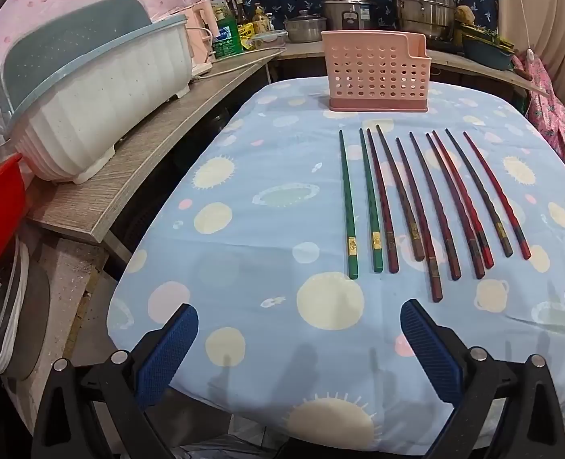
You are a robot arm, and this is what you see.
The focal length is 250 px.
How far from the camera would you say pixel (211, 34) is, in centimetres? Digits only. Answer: 60.1
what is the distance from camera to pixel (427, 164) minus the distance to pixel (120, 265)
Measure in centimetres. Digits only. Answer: -5.3
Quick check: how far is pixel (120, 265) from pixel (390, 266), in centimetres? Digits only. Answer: 36.4
